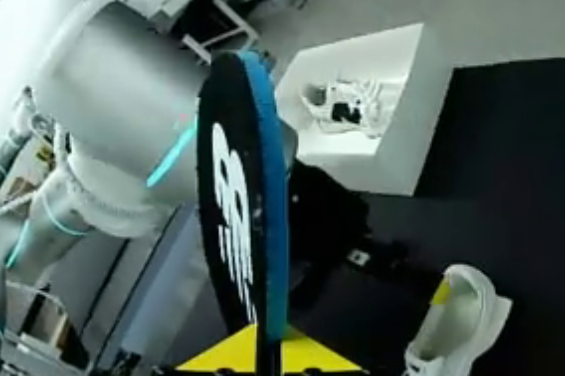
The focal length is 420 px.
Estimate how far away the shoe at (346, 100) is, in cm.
92.4
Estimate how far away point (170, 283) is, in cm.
114.4
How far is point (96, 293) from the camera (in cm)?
147.2
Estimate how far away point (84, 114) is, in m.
0.260
